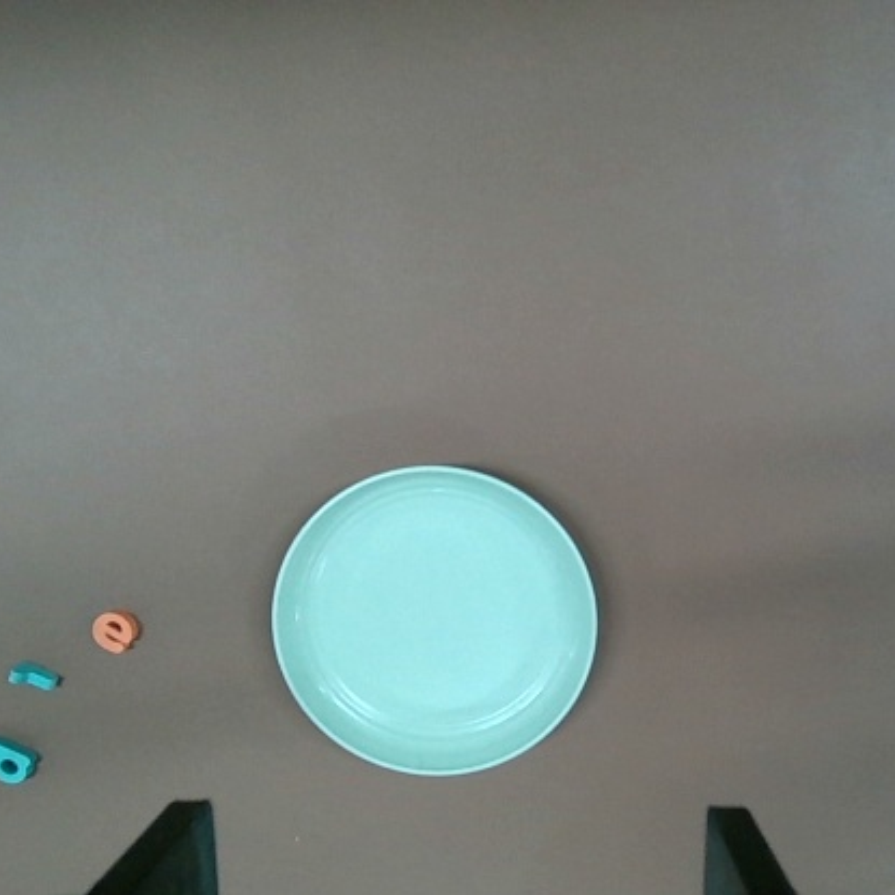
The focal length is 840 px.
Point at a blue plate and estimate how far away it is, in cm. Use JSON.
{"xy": [434, 598], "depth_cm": 52.8}
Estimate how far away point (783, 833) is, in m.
0.566
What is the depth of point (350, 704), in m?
0.539
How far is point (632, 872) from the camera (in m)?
0.573
